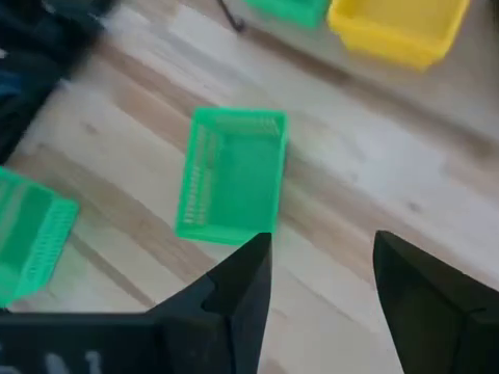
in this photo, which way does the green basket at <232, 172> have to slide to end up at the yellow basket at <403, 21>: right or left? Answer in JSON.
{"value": "right"}

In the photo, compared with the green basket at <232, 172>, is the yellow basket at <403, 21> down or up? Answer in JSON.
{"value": "up"}

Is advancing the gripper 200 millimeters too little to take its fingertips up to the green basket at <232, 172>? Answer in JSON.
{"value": true}

